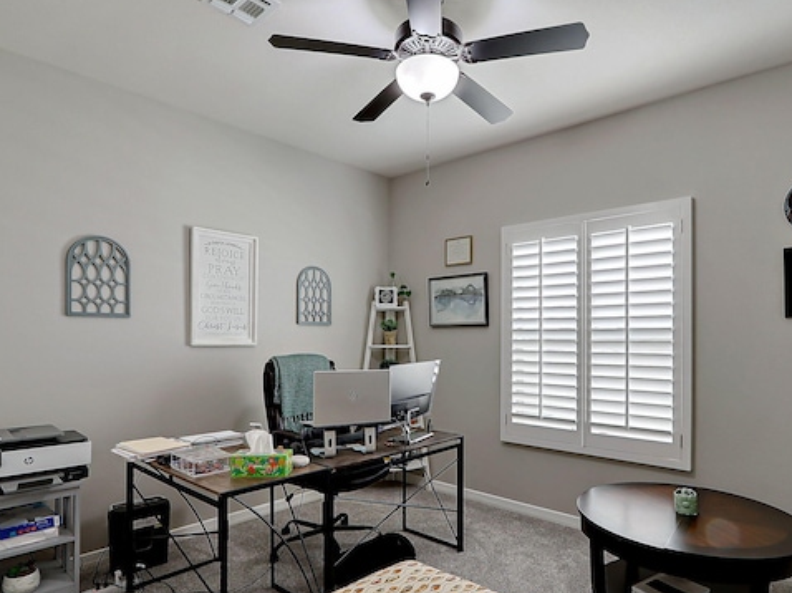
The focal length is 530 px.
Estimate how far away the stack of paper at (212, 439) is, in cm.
282.6
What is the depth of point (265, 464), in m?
2.346
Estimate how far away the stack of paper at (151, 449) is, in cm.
261.7
